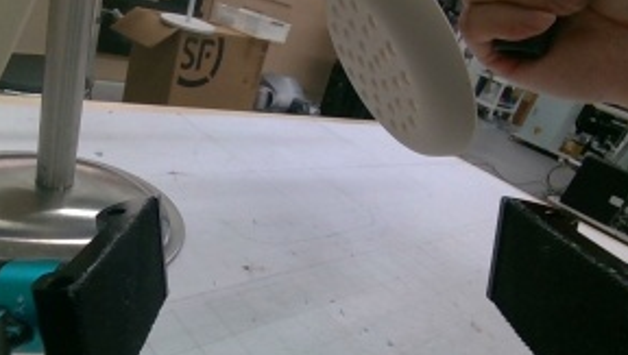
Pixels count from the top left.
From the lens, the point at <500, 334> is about 0.3 m away.
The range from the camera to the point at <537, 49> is 0.2 m.
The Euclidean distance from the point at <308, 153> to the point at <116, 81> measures 2.2 m.
